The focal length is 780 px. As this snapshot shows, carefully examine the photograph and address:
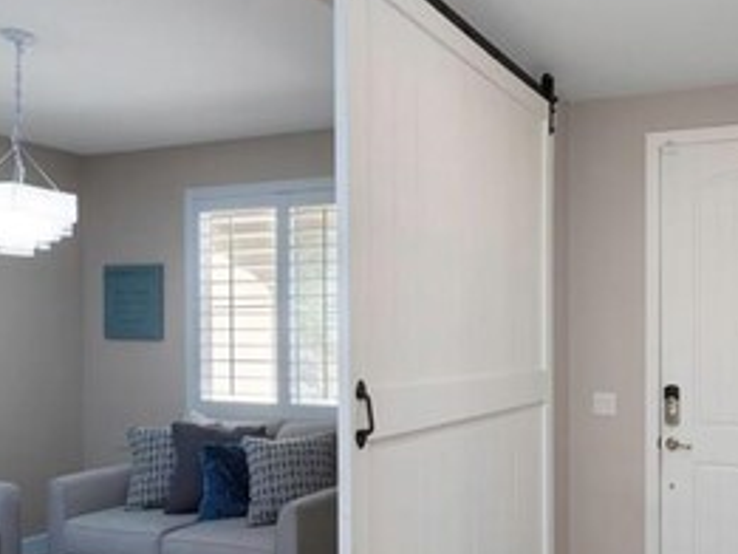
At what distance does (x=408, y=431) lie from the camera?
7.40ft

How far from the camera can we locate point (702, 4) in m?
2.67

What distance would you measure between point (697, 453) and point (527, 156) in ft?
5.15

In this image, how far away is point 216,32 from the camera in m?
3.50

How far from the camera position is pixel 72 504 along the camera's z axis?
4293mm

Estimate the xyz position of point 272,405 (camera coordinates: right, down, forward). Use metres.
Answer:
(-0.55, 0.80, 4.93)

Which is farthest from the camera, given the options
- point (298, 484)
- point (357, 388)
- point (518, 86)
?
point (298, 484)

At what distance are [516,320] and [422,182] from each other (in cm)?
86

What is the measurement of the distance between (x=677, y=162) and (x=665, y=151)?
0.26ft

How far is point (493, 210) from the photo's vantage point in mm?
2898

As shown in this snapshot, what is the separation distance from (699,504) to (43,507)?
4.18m

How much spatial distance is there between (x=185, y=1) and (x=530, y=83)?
1318 mm

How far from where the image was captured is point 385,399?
2.16 m

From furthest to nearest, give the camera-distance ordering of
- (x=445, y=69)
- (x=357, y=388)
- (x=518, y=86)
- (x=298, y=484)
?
(x=298, y=484) → (x=518, y=86) → (x=445, y=69) → (x=357, y=388)

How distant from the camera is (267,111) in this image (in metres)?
4.60

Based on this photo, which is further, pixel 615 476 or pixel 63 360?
pixel 63 360

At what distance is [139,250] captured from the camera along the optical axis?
220 inches

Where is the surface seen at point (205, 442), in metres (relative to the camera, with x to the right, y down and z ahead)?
(-0.83, 0.89, 4.32)

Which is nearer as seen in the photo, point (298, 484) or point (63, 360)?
point (298, 484)

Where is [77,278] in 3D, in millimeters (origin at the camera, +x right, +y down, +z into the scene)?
(-1875, 53, 5816)

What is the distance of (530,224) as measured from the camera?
320cm

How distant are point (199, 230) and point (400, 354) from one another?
331 cm

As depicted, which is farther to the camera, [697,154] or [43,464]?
[43,464]
